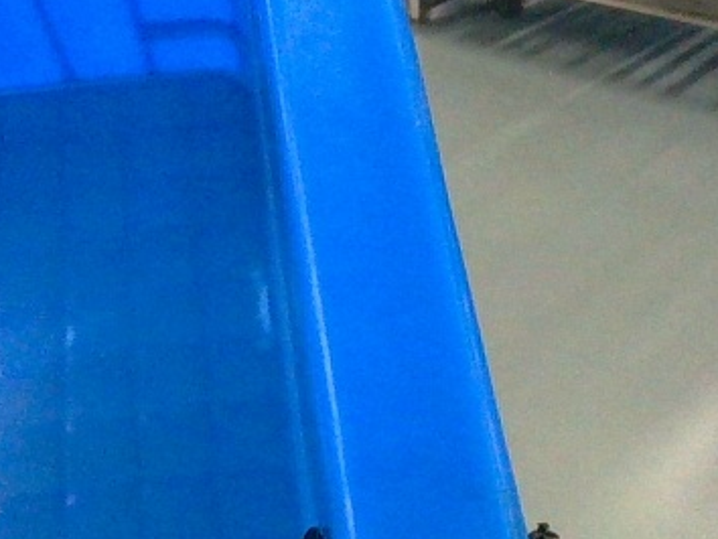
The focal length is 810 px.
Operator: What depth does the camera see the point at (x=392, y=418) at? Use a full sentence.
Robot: The camera is separated from the point at (x=392, y=418) by 0.078 m.
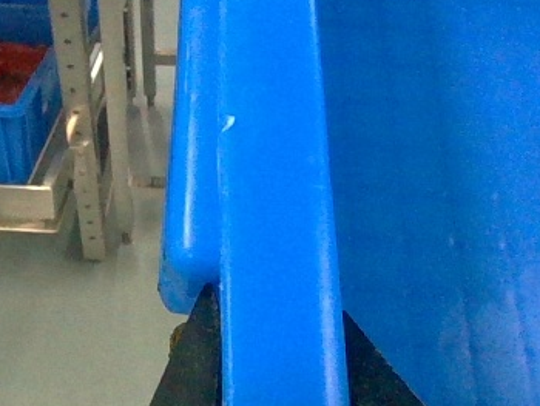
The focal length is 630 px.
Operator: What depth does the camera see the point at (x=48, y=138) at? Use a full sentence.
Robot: The camera is separated from the point at (x=48, y=138) by 1.170 m.
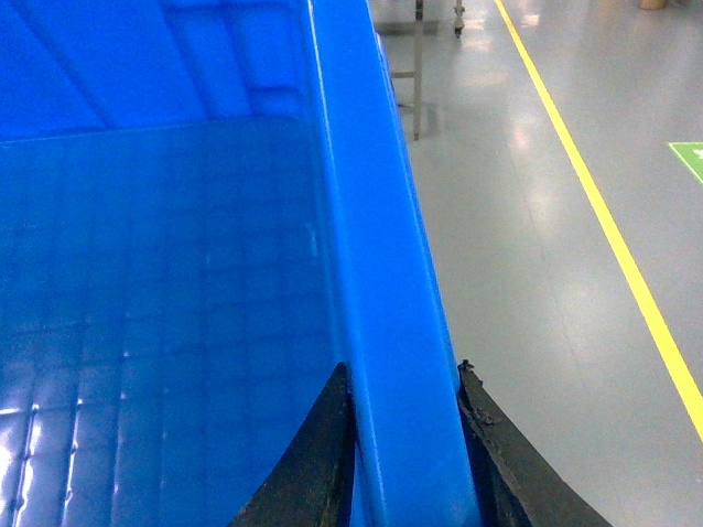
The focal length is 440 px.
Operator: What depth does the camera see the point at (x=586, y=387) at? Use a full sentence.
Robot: The camera is separated from the point at (x=586, y=387) by 1.241 m.
